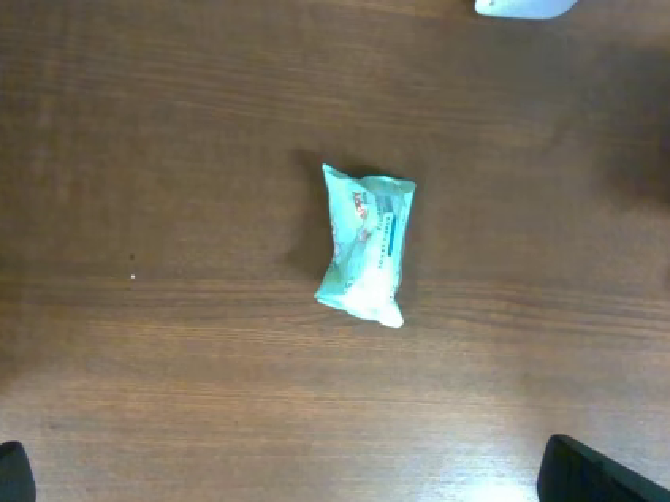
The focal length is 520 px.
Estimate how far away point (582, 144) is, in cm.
47.4
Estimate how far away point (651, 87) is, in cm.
48.6
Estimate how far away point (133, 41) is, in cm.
42.3
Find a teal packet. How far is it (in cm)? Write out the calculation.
Position in the image: (371, 200)
Edge pixels: (356, 315), (369, 177)
Span in pixels = √((369 - 356)² + (315 - 177)²) = 139 px
True span ≈ 11.2 cm
Distance = focal length · true span / span in pixels = 520 · 11.2 / 139 = 41.9 cm
